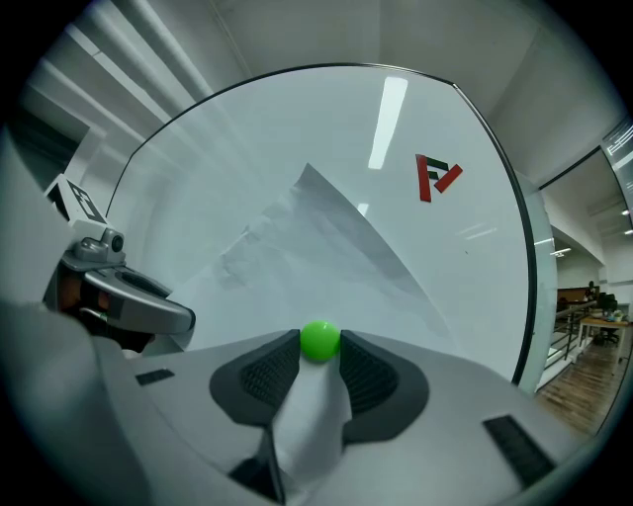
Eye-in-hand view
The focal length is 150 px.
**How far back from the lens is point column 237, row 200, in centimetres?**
14.0 cm

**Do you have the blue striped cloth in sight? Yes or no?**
no

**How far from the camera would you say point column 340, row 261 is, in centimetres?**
11.3 cm

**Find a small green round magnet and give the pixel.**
column 320, row 339

